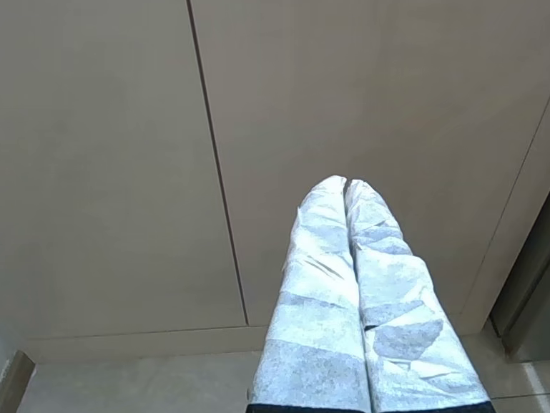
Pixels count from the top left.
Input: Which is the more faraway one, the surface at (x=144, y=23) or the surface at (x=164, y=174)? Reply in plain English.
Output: The surface at (x=164, y=174) is farther.
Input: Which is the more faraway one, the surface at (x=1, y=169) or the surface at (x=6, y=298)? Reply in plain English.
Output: The surface at (x=6, y=298) is farther.
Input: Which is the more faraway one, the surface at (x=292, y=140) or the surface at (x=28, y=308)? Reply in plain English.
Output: The surface at (x=28, y=308) is farther.
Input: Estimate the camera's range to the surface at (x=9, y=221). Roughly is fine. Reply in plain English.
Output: Looks like 772 millimetres.
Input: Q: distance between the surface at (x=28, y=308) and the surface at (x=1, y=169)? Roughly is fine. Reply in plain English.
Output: The distance is about 369 millimetres.
